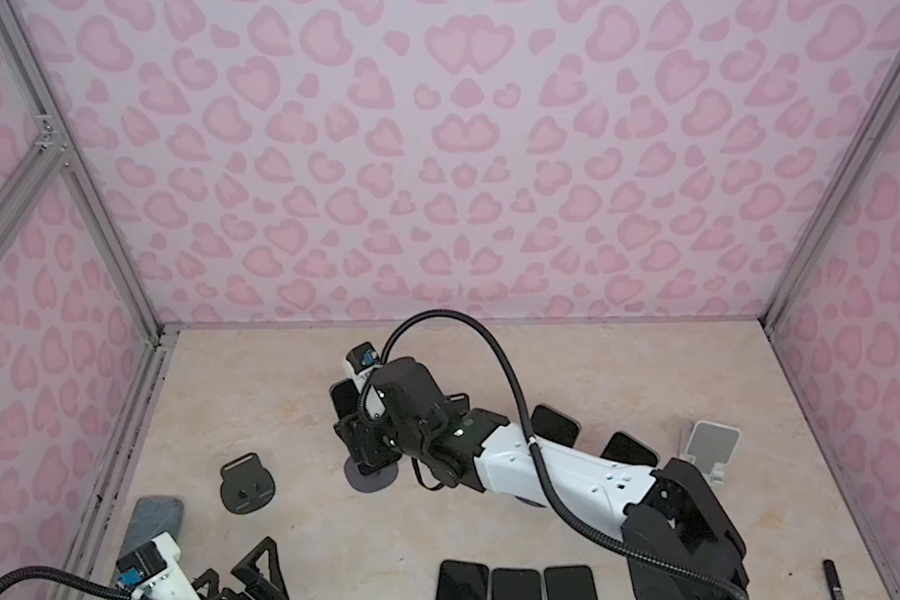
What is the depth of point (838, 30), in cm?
87.3
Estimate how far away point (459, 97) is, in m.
0.940
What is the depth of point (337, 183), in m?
1.037
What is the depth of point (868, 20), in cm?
86.4
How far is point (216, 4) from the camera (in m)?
0.841
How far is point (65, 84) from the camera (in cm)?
90.8
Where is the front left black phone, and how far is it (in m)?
(519, 590), 0.895 m
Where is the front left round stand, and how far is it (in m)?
(245, 487), 0.961 m
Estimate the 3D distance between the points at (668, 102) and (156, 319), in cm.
96.0
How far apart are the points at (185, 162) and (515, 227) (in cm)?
53.9
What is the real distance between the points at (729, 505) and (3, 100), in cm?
117.1
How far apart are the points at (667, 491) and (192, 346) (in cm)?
90.8
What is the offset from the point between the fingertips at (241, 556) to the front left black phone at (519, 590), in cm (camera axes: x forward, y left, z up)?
17.0, -33.5, -9.3
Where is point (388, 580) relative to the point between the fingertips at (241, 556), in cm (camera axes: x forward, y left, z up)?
19.0, -15.2, -8.6
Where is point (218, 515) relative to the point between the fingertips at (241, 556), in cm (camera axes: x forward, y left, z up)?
25.5, 10.8, -0.8
